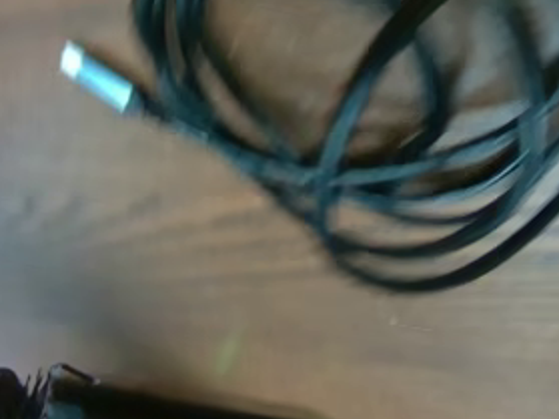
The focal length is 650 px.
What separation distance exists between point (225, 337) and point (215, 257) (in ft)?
0.26

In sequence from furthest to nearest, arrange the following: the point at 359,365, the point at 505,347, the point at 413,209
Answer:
the point at 359,365
the point at 505,347
the point at 413,209

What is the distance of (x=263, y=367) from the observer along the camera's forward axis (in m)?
0.38

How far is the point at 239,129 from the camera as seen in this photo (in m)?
0.23

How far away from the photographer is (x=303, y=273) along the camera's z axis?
291 millimetres

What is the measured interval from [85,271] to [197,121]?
182mm

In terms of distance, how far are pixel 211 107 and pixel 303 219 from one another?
6.4 centimetres

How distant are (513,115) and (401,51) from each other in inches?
1.51

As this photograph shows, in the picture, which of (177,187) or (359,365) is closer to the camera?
(177,187)

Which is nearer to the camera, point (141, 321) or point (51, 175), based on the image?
point (51, 175)

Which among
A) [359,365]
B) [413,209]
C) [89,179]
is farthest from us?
[359,365]

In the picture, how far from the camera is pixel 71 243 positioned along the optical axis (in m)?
0.35

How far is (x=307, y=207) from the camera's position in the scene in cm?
25.2

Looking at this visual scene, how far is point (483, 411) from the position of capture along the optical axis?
1.057ft

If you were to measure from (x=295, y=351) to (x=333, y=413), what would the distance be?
0.07 metres

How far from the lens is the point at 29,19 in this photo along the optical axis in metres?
0.24

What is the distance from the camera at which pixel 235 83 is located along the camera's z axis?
0.714ft

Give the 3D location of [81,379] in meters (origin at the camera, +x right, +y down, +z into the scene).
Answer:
(-0.145, 0.126, 0.514)

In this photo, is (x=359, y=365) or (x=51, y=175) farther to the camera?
(x=359, y=365)

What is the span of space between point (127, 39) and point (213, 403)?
0.972 ft

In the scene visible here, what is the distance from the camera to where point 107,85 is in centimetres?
24.5

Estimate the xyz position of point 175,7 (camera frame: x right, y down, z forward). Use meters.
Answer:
(-0.030, -0.059, 0.192)

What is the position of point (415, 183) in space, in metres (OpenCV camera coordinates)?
(0.046, -0.009, 0.214)
